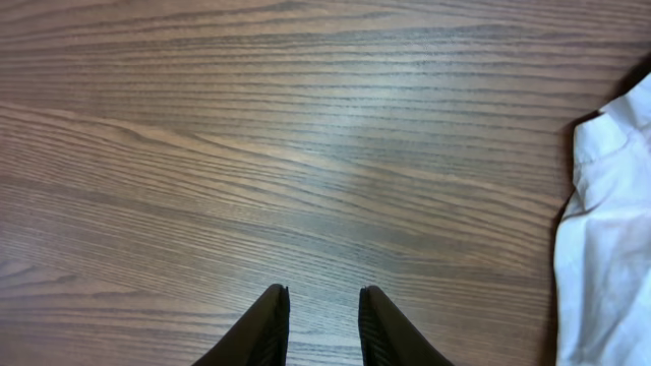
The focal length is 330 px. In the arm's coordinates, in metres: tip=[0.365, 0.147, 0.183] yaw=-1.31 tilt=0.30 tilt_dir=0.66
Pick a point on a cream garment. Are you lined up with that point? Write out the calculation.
Cream garment: at (602, 257)
Where the gripper would land: (350, 188)
Error right in the image ≈ 0.187 m
Error up in the image ≈ -0.042 m
Image right, in the arm's axes = (cos(yaw), sin(yaw)) = (cos(-1.31), sin(-1.31)) = (0.258, -0.966)
Image up, in the arm's axes = (-sin(yaw), cos(yaw)) = (0.966, 0.258)
Move = error right * image right + error up * image up = 0.187 * (0.258, -0.966) + (-0.042) * (0.966, 0.258) = (0.008, -0.191) m
Goal = tip + move = (0.365, 0.147) + (0.008, -0.191) = (0.373, -0.044) m
Distance to move = sqrt(0.008^2 + (-0.191)^2) = 0.191 m
Lined up (within 0.02 m)? 0.191 >= 0.02, so no
